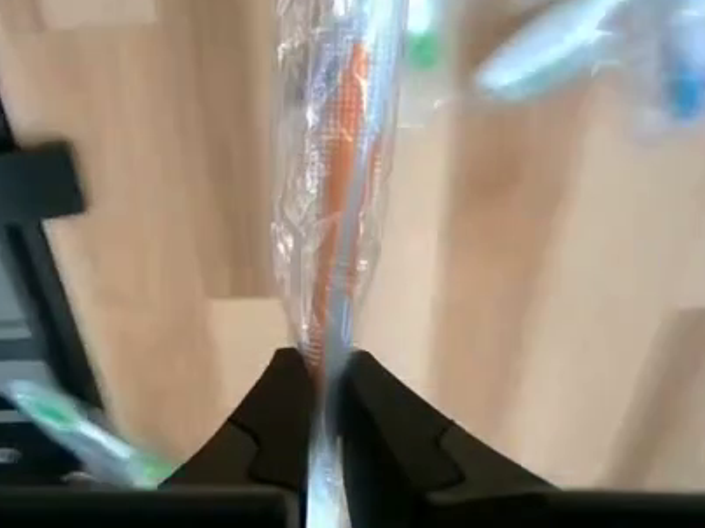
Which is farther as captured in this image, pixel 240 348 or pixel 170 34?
pixel 240 348

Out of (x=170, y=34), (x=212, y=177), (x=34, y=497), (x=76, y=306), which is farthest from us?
(x=76, y=306)

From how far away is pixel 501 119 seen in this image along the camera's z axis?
0.185m

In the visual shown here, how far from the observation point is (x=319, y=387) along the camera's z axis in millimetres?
94

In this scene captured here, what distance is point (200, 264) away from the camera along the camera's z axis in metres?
0.205

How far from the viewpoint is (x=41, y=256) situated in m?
0.195

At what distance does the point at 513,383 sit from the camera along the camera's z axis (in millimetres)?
248

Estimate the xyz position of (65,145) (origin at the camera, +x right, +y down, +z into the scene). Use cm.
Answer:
(-9.4, -3.9, 17.6)

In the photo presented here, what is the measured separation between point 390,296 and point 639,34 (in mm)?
111

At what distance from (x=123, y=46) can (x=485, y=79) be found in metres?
0.108

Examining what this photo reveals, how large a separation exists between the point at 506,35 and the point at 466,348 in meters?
0.117

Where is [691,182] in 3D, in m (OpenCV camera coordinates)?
(0.109, -0.026, 0.203)

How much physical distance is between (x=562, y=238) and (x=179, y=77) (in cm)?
14.0

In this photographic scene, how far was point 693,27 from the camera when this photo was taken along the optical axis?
17.4cm

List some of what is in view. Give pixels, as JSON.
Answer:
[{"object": "orange toothbrush", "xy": [335, 168]}]

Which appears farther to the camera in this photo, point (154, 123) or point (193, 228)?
point (193, 228)

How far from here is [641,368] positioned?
247 millimetres

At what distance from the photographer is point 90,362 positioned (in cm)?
22.6
